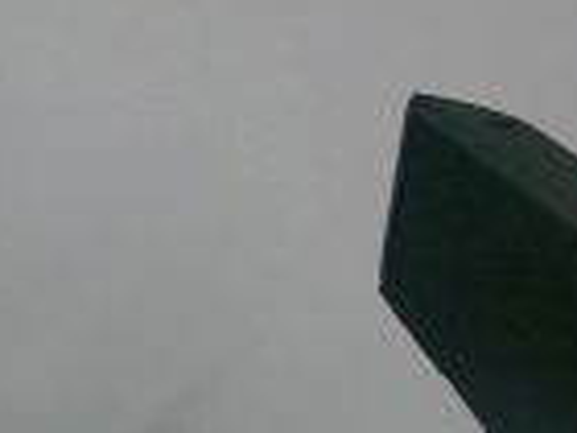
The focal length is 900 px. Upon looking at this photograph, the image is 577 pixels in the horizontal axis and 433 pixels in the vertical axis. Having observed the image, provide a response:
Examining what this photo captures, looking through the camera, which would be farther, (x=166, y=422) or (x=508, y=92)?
(x=508, y=92)

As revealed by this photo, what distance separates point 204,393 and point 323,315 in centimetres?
3.3

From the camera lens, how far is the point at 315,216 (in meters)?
0.21

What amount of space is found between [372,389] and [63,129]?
88 millimetres

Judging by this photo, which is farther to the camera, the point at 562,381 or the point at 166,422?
the point at 166,422

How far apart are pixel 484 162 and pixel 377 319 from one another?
10.5 cm

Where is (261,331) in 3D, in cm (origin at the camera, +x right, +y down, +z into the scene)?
(-0.6, 2.3, 18.6)

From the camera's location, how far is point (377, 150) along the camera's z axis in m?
0.23

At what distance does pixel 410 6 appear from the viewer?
10.81 inches

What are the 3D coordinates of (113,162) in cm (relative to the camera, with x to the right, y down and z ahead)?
(-4.0, -1.2, 20.3)

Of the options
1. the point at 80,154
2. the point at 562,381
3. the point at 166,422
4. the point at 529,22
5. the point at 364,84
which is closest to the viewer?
the point at 562,381

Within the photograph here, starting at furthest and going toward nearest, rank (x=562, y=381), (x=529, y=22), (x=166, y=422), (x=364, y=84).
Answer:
(x=529, y=22) > (x=364, y=84) > (x=166, y=422) > (x=562, y=381)

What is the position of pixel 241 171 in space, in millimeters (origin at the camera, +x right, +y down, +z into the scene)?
(-12, -11, 213)

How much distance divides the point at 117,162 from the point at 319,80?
0.211 ft

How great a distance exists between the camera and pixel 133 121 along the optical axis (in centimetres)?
21.3

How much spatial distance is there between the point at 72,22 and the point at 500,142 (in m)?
0.16

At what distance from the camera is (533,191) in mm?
90

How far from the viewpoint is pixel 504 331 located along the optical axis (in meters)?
0.09

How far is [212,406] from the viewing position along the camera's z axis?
0.563 feet

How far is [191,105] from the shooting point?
222 millimetres

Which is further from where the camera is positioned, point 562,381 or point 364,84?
point 364,84

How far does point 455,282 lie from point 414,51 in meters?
0.17

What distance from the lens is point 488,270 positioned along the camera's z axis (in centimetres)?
9.6
